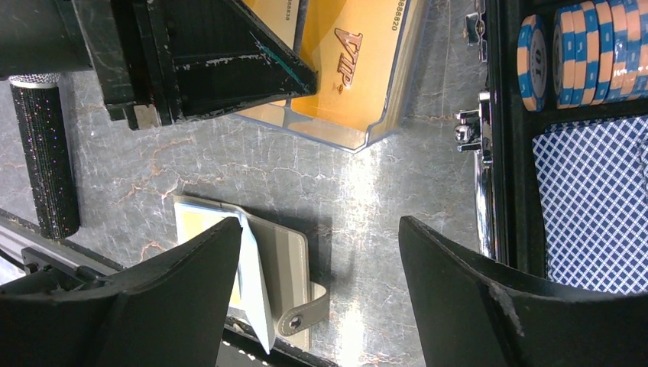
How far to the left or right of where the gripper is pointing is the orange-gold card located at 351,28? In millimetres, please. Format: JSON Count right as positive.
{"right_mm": 17}
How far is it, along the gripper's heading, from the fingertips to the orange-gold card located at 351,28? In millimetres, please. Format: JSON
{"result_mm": 99}
